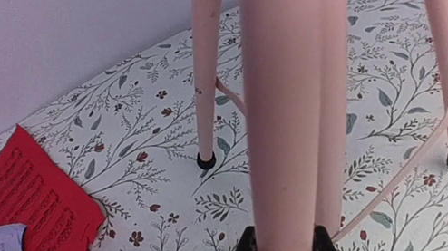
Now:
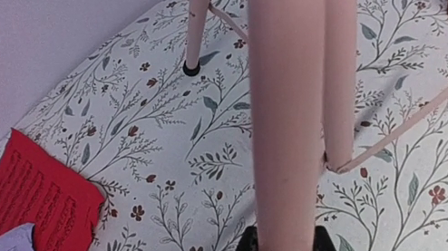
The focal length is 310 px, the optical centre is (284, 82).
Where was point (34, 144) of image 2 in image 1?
[37, 146]
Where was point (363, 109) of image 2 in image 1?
[370, 174]
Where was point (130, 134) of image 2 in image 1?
[138, 159]
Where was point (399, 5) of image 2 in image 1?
[417, 75]
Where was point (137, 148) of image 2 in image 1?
[144, 174]
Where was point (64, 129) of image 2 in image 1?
[71, 138]
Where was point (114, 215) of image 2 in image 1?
[112, 236]
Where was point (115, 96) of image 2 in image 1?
[128, 118]
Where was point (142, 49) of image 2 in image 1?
[161, 76]
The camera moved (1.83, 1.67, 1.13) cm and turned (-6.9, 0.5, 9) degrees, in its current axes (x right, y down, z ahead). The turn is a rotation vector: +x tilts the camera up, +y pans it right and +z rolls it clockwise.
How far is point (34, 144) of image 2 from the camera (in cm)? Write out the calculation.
Same point in image 1: (37, 146)
Lens distortion: too large to triangulate
Depth by eye ≈ 34.9 cm
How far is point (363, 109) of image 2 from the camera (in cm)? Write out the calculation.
Same point in image 1: (370, 174)
Lens distortion: too large to triangulate
Depth by eye ≈ 29.2 cm
